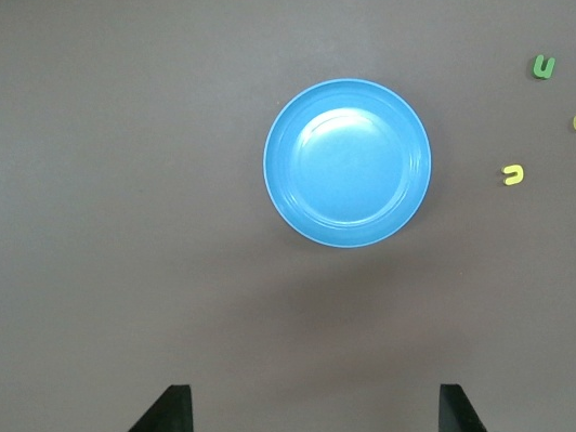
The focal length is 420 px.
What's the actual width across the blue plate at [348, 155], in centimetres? approx. 19.7 centimetres
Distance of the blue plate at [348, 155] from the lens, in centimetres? approx. 50.9 centimetres
